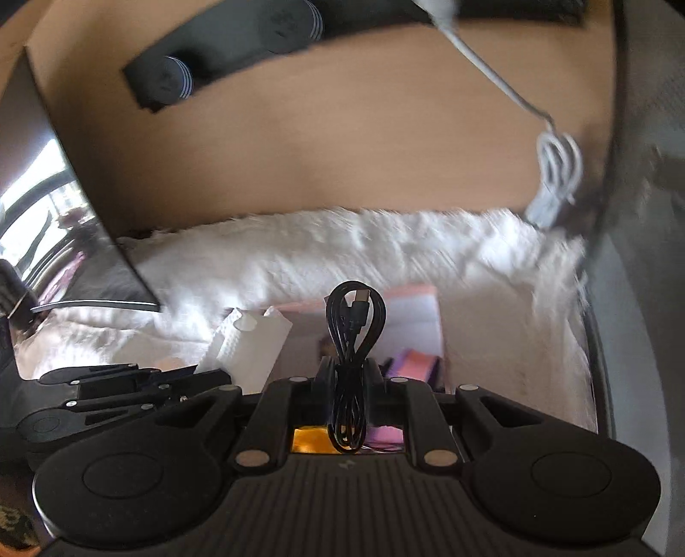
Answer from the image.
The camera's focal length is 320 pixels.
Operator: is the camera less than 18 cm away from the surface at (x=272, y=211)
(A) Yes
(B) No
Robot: B
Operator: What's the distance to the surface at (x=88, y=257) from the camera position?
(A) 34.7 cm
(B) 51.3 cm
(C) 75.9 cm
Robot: A
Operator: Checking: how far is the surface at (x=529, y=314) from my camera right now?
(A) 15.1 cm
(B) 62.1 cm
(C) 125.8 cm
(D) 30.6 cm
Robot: D
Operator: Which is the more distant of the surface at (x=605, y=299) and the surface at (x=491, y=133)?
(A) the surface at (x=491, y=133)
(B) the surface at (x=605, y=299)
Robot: A
